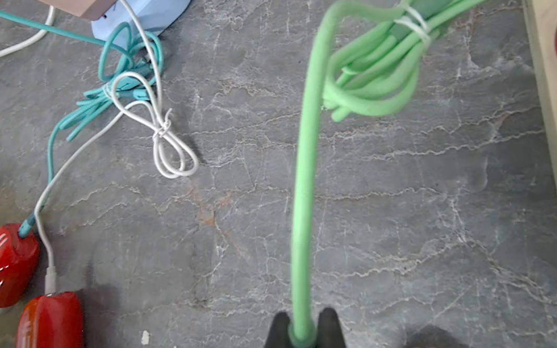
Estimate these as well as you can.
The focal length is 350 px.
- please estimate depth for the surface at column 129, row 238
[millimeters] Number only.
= 288
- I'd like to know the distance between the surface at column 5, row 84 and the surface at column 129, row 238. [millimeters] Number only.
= 330
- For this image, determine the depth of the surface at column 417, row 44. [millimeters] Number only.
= 111
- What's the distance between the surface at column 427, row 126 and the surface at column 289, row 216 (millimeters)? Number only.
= 89
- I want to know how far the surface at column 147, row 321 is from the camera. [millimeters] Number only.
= 266
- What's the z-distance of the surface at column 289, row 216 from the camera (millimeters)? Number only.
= 207
